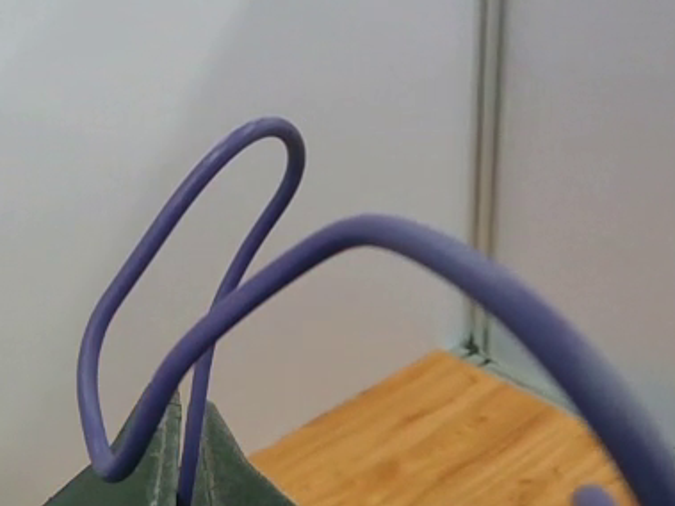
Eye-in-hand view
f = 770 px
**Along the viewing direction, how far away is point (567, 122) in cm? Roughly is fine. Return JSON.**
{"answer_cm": 102}

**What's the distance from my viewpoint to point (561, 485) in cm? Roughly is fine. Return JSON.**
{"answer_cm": 95}

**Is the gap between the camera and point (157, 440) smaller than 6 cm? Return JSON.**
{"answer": false}

